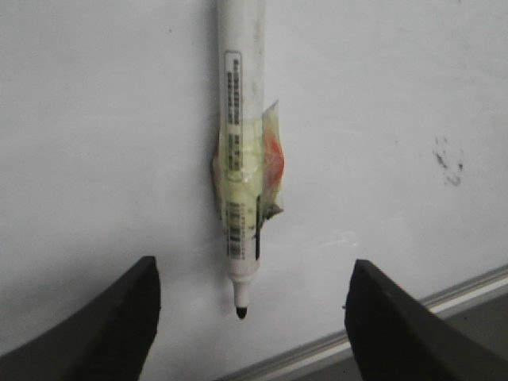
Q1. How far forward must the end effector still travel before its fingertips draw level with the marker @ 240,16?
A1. Estimated 3.5 cm.

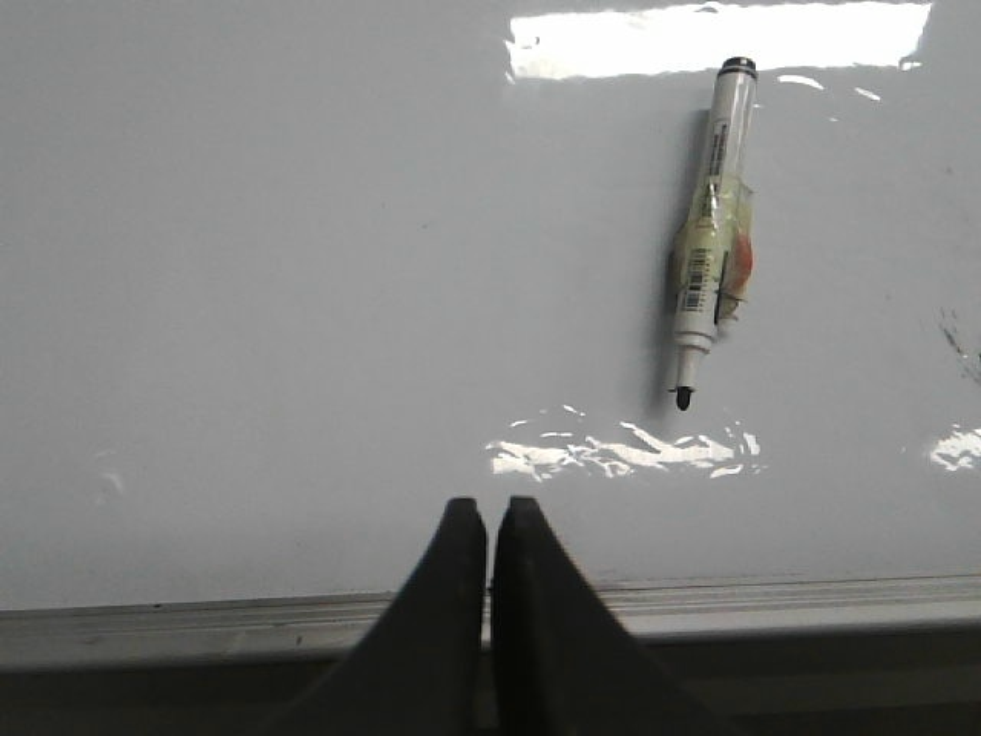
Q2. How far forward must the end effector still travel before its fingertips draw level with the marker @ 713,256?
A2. Estimated 16.4 cm.

